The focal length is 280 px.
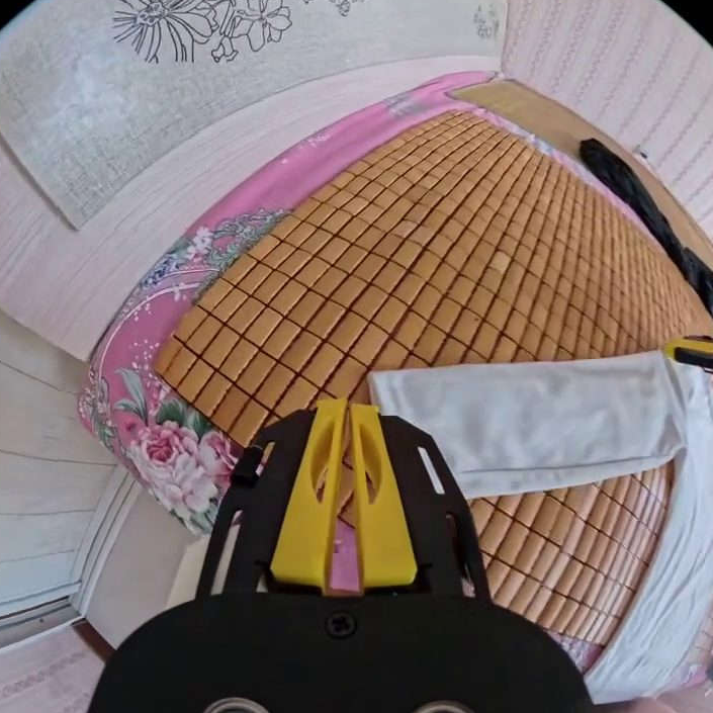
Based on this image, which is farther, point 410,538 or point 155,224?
point 155,224

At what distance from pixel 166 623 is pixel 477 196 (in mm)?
535

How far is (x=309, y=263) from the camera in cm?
32.3

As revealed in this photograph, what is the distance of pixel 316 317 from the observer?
0.962 feet

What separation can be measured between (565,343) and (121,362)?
0.544 m

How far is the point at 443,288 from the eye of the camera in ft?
1.050

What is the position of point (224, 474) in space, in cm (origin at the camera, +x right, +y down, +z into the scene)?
(-12.7, 10.9, 23.6)

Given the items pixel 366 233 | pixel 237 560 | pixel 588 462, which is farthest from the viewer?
pixel 366 233

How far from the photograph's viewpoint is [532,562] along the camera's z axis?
208 mm

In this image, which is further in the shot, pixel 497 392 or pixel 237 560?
pixel 497 392

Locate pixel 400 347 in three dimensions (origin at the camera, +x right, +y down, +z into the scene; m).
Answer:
(0.045, -0.010, 0.287)

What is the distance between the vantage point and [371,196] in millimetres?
376

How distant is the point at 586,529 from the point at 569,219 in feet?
1.708

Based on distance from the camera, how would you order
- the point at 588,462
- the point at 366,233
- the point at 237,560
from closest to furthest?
the point at 237,560, the point at 588,462, the point at 366,233

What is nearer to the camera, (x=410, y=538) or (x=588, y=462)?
(x=410, y=538)

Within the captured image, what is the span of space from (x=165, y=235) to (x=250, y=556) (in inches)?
15.93

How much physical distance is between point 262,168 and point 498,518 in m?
0.560

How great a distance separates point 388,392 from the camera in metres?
0.262

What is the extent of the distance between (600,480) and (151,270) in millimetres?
617

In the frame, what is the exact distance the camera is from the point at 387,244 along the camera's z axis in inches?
13.32

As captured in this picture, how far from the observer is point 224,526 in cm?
6.2

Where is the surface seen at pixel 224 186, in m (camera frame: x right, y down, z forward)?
(-0.188, -0.254, 0.355)

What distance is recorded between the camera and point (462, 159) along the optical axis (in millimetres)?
453
